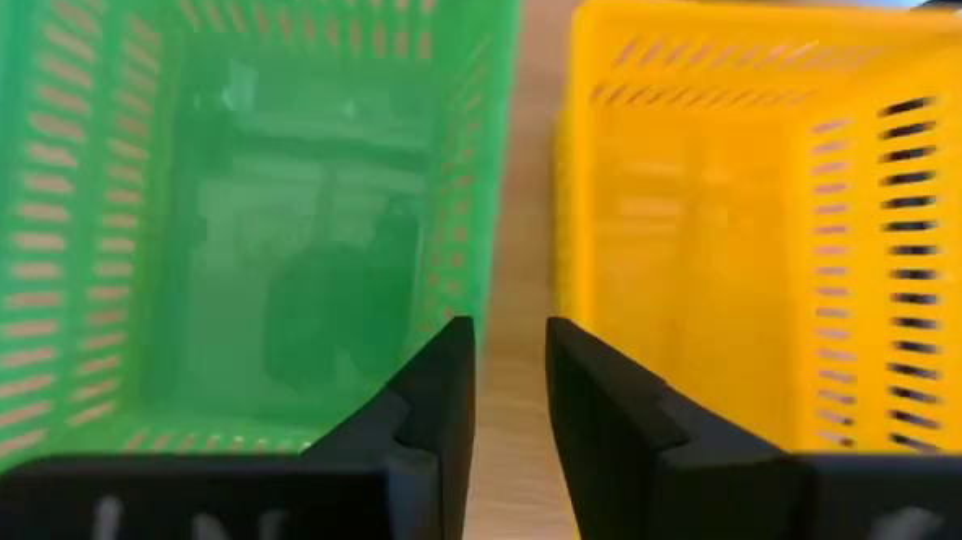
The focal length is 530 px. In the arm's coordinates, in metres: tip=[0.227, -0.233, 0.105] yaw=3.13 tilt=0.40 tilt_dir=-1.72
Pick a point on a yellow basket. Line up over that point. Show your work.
Yellow basket: at (728, 213)
Spot straight below the gripper: (485, 307)
Gap right in the image ≈ 0.095 m
Gap up in the image ≈ 0.035 m
Image right, in the arm's axes = (cos(yaw), sin(yaw)) = (cos(3.13), sin(3.13)) = (-1.000, 0.012)
Image up, in the arm's axes = (-sin(yaw), cos(yaw)) = (-0.012, -1.000)
Move = gap right · image right + gap up · image up = 0.095 · (-1.000, 0.012) + 0.035 · (-0.012, -1.000) = (-0.095, -0.034) m
New position = tip + move = (0.227, -0.233) + (-0.095, -0.034) = (0.132, -0.267) m
Distance to move = √((-0.095)² + (-0.034)²) = 0.101 m
Lined up to begin with (within 0.02 m)? 0.101 ≥ 0.02, so no
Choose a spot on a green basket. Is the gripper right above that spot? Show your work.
Green basket: at (256, 199)
Spot straight below the gripper: (485, 307)
Gap right in the image ≈ -0.077 m
Gap up in the image ≈ 0.036 m
Image right, in the arm's axes = (cos(yaw), sin(yaw)) = (cos(3.13), sin(3.13)) = (-1.000, 0.012)
Image up, in the arm's axes = (-sin(yaw), cos(yaw)) = (-0.012, -1.000)
Move = gap right · image right + gap up · image up = -0.077 · (-1.000, 0.012) + 0.036 · (-0.012, -1.000) = (0.077, -0.037) m
New position = tip + move = (0.227, -0.233) + (0.077, -0.037) = (0.304, -0.270) m
Distance to move = √(0.077² + (-0.037)²) = 0.085 m
Lined up (within 0.02 m)? 0.085 ≥ 0.02, so no
